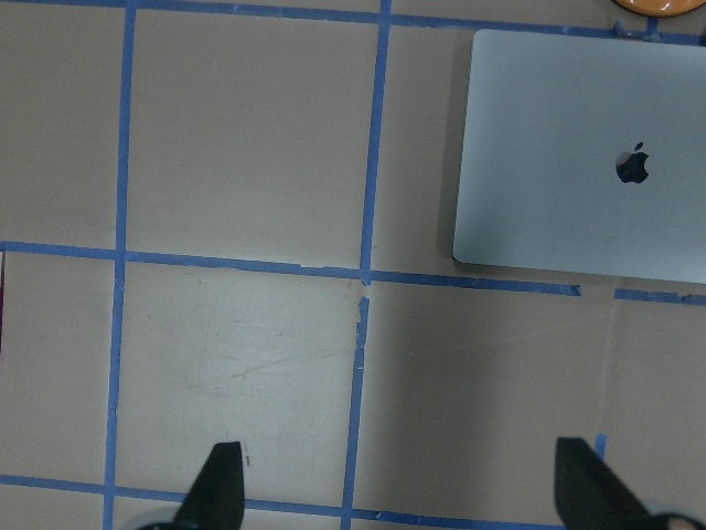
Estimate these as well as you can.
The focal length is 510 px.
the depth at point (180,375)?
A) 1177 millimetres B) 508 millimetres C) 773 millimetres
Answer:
B)
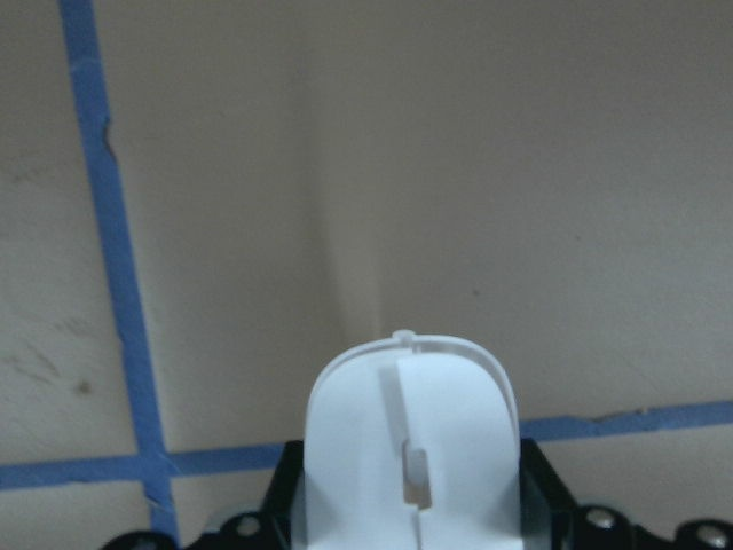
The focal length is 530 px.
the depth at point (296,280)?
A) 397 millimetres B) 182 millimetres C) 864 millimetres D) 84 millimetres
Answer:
B)
